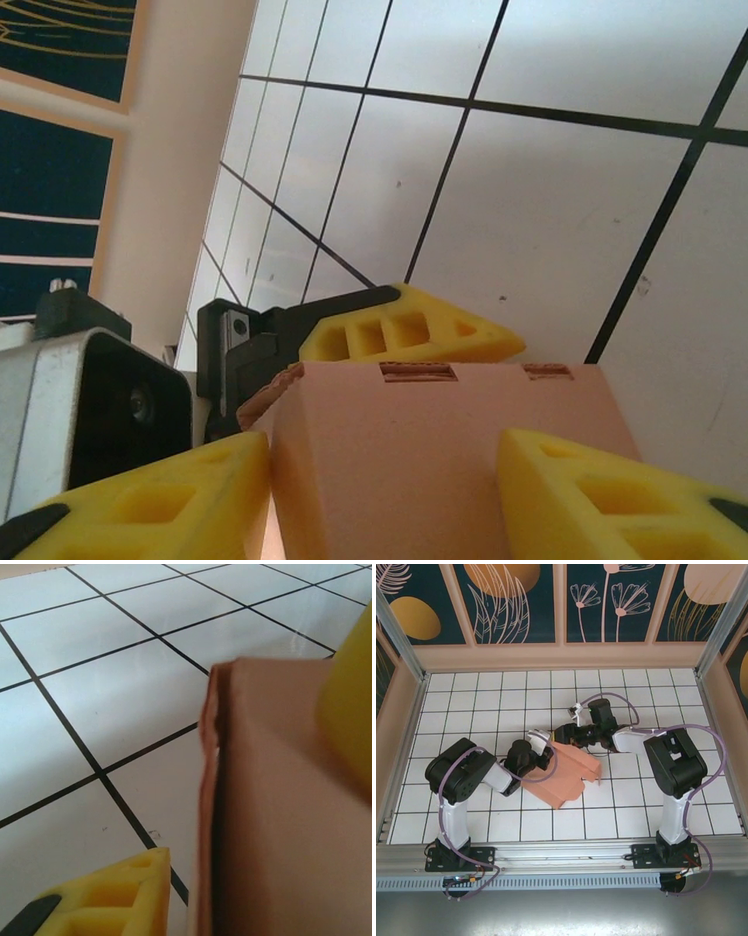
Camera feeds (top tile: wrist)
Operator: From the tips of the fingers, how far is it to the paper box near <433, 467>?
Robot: 1.0 cm
